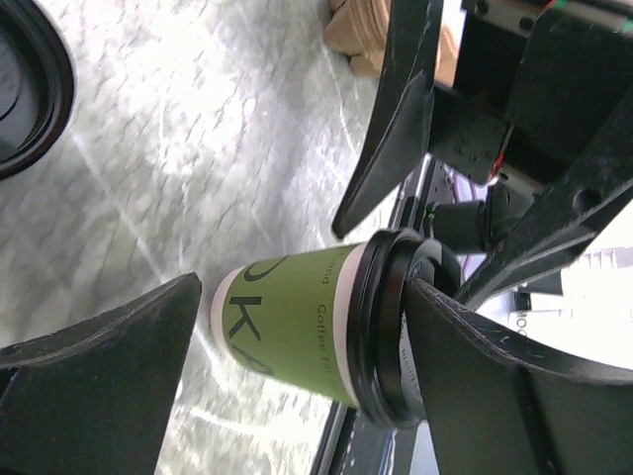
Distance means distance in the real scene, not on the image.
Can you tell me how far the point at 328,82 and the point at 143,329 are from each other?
0.28 m

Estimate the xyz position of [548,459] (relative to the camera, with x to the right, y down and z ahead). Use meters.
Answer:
(0.038, 0.036, 0.062)

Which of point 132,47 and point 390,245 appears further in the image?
point 132,47

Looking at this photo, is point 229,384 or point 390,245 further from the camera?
point 229,384

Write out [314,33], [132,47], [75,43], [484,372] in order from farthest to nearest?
[314,33] → [132,47] → [75,43] → [484,372]

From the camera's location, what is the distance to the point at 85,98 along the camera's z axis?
176 mm

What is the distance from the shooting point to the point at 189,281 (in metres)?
0.14

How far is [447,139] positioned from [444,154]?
0.46 inches

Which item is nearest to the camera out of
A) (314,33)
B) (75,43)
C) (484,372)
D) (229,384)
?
(484,372)

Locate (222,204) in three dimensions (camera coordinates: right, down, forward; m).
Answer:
(-0.056, -0.021, 0.233)

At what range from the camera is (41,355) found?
7.2 centimetres

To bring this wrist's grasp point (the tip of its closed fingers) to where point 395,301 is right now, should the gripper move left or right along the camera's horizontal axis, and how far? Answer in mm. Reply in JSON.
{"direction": "right", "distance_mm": 36}

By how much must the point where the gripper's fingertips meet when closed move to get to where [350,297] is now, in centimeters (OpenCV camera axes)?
(2.0, 0.5, 0.2)

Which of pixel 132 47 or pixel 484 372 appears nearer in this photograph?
pixel 484 372

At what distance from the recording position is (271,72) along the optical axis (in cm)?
27.6

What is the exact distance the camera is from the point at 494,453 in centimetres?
7.6

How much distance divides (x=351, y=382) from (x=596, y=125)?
0.13 m

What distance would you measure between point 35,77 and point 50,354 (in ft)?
0.41

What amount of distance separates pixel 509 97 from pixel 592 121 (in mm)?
33

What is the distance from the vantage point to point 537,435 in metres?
0.06

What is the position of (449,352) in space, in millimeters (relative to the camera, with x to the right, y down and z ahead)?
(35, 29, 99)

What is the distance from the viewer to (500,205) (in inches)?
15.12

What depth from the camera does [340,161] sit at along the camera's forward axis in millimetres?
338

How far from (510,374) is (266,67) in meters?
0.26

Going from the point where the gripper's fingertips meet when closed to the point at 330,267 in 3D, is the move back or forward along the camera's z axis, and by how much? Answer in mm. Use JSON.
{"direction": "forward", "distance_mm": 19}

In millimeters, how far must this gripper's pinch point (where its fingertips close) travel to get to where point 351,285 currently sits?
21

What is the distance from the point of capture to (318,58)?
324 mm
